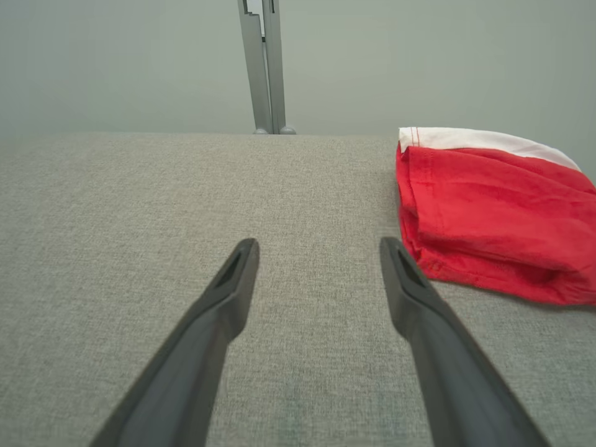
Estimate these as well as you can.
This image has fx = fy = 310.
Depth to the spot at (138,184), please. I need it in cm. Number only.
29.2

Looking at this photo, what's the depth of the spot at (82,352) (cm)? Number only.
17.3

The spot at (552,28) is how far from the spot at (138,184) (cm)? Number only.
68.6

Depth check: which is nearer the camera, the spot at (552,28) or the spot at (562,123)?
spot at (552,28)

